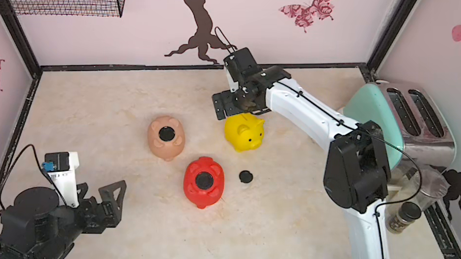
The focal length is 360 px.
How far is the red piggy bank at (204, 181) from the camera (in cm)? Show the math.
Actual span ≈ 10.4 cm
Endpoints: (182, 181), (225, 181)
Span in pixels = 225 − 182 = 43 px
Depth = focal length × actual span / span in pixels = 360 × 10.4 / 43 = 87.1 cm
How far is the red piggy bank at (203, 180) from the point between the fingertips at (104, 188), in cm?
27.0
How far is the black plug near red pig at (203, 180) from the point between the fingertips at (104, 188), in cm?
27.0
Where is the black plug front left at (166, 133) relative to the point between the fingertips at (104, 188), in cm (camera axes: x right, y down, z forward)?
9.9, -7.9, 26.8
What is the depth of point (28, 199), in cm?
48.1
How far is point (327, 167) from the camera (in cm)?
58.9
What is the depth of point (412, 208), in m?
0.812
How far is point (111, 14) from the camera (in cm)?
89.0
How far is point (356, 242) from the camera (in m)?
0.630
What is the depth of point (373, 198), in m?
0.601
